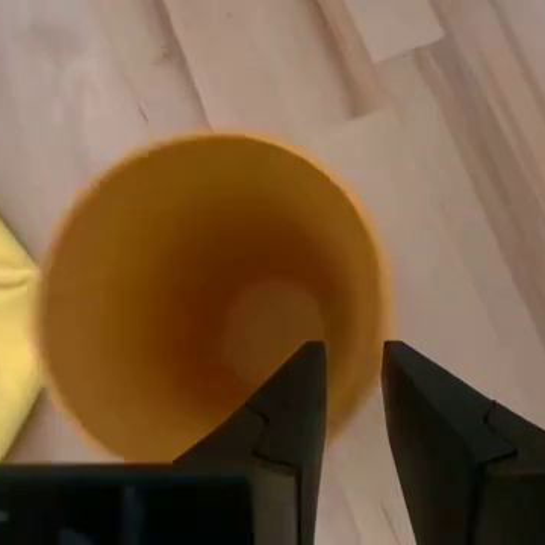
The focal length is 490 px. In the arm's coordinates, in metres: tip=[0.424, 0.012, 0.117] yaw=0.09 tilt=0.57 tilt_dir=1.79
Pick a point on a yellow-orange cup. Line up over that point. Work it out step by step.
Yellow-orange cup: pixel (255, 277)
Spot straight below the gripper: (357, 369)
Gap right in the image ≈ -0.045 m
Gap up in the image ≈ 0.040 m
Image right, in the arm's axes = (cos(yaw), sin(yaw)) = (cos(0.09), sin(0.09)) = (0.996, 0.090)
Image up, in the arm's axes = (-sin(yaw), cos(yaw)) = (-0.090, 0.996)
Move = gap right * image right + gap up * image up = -0.045 * (0.996, 0.090) + 0.040 * (-0.090, 0.996) = (-0.048, 0.036) m
Target = tip + move = (0.424, 0.012) + (-0.048, 0.036) = (0.376, 0.048) m
Distance to move = sqrt((-0.048)^2 + 0.036^2) = 0.060 m
Lined up before the move (within 0.02 m)? 0.060 >= 0.02, so no
